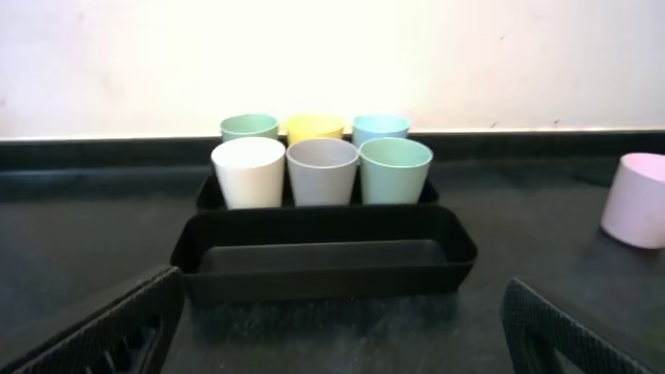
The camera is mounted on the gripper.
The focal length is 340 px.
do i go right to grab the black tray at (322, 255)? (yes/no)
no
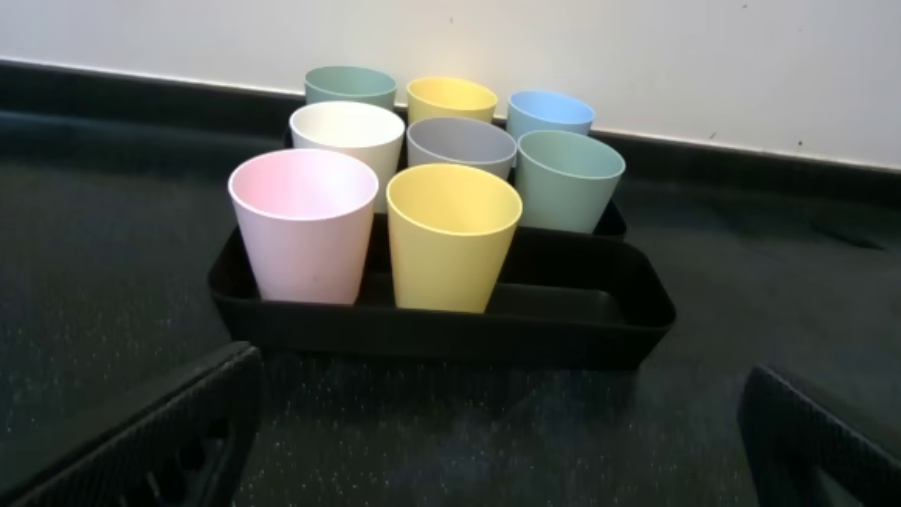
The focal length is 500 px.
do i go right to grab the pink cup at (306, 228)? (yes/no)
no
